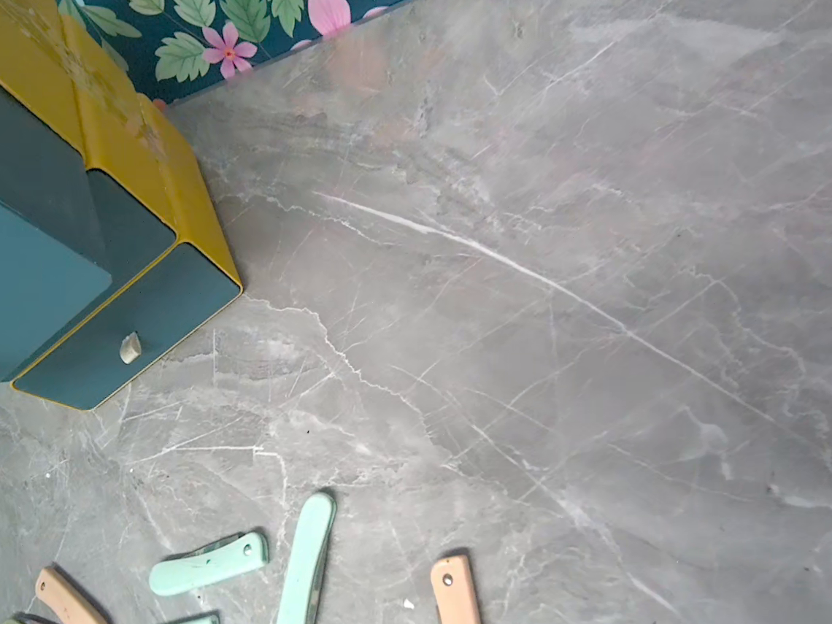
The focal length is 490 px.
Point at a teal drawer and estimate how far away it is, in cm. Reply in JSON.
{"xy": [184, 289], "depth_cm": 38.2}
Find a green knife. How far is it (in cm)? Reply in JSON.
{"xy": [222, 560], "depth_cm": 33.2}
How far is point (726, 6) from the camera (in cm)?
31.4
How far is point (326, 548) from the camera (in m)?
0.310
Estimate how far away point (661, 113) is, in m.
0.309
